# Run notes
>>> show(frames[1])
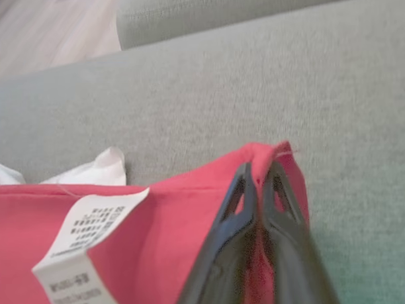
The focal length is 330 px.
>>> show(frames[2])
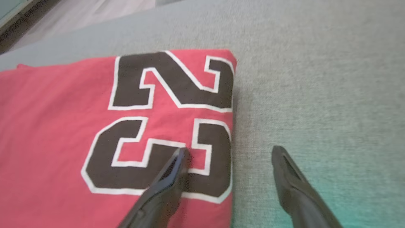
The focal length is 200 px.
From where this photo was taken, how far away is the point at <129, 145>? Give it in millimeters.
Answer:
106 mm.
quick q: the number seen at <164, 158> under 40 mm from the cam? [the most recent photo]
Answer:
No.
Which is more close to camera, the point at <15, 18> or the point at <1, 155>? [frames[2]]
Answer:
The point at <1, 155>.
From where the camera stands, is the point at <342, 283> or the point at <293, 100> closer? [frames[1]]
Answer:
The point at <342, 283>.
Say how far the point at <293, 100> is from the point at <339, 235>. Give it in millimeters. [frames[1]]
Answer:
91 mm.
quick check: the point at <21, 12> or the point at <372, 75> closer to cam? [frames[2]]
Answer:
The point at <372, 75>.
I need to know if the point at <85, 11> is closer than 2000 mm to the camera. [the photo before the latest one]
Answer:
Yes.
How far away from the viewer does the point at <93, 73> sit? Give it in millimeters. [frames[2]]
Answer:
138 mm.
